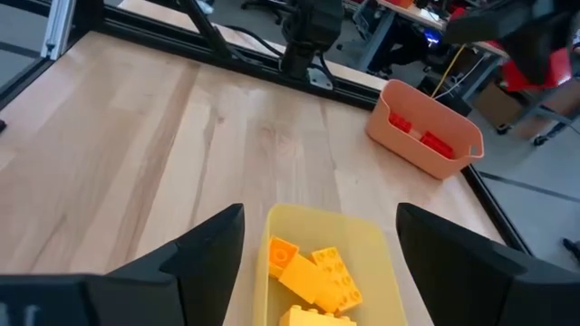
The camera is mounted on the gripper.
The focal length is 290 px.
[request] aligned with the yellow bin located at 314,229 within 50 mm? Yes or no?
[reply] no
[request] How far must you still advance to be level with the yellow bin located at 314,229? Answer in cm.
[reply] 16.8 cm
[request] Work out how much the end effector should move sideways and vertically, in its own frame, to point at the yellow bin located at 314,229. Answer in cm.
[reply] 1.4 cm to the right, 11.6 cm down
